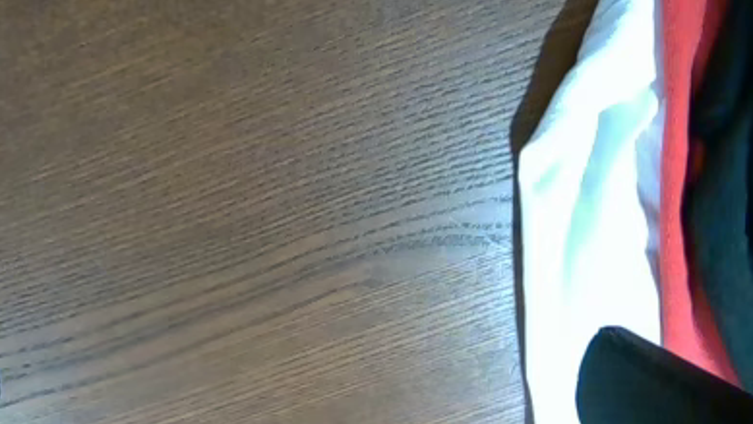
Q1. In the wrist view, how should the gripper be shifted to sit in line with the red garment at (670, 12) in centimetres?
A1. Jog 11.4 cm right and 2.5 cm up.

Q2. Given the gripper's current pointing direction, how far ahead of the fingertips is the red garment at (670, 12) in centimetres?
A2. I'd say 11.2 cm.

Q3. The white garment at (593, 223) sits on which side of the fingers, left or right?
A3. I'd say right.

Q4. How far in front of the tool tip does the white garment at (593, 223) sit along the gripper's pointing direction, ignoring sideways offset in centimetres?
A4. Around 11.5 cm forward.

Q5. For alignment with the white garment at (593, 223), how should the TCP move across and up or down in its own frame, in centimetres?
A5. Go 10.7 cm right and 5.2 cm down.

